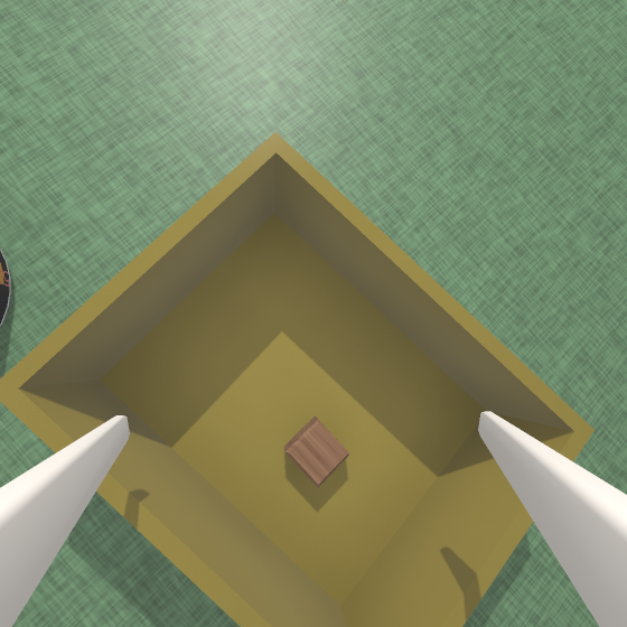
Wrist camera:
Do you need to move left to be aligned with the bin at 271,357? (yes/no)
yes

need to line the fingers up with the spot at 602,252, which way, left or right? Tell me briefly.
Right, as far as I can tell.

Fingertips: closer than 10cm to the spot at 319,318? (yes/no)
yes

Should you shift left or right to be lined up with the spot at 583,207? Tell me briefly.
Right, as far as I can tell.

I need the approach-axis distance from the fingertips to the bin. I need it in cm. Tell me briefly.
Still 7.4cm.

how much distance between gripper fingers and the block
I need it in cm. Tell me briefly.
Roughly 6.5cm.

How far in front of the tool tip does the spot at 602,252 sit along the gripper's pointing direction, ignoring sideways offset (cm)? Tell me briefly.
That'd be 12.2cm.

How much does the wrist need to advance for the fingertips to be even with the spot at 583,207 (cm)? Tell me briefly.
Looks like 13.3cm.

